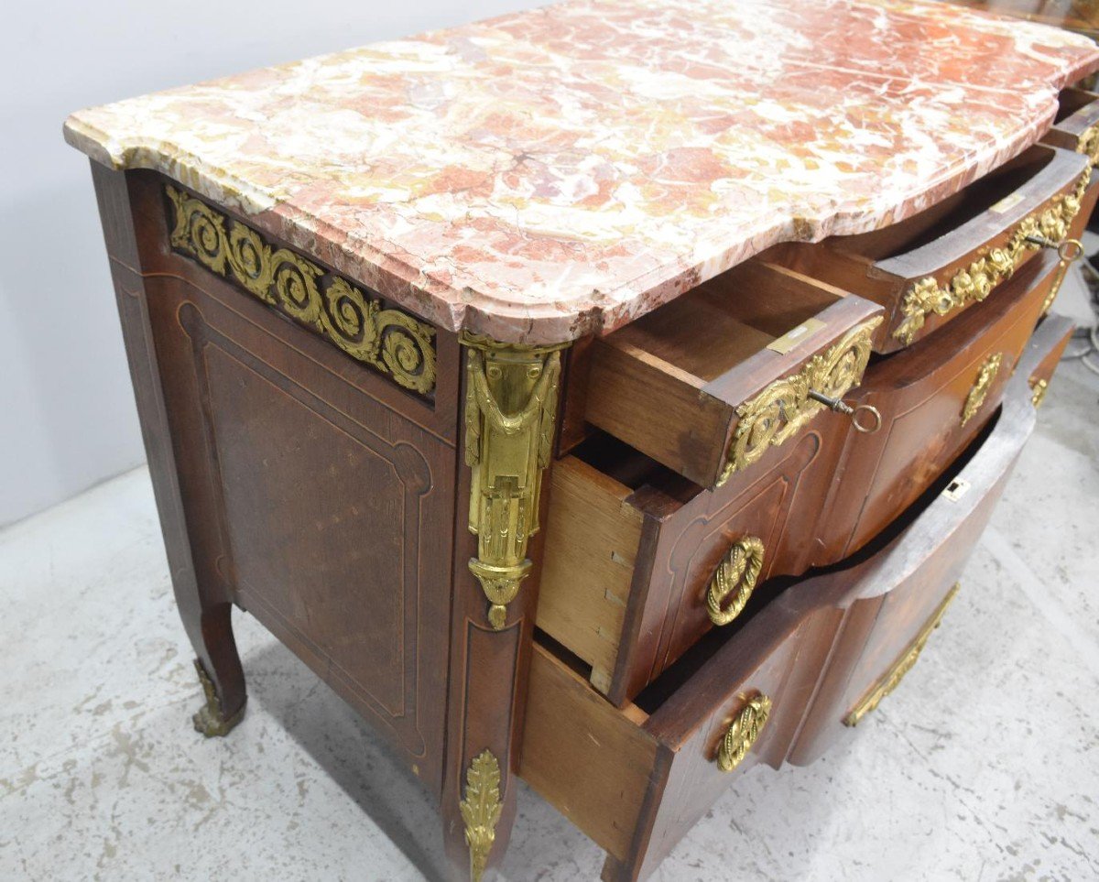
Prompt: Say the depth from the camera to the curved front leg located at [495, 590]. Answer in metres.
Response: Roughly 1.296 metres from the viewpoint.

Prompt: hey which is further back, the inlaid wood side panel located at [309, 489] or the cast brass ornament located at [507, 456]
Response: The inlaid wood side panel is deeper.

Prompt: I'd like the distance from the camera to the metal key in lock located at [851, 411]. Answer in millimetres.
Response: Depth: 1326 millimetres.

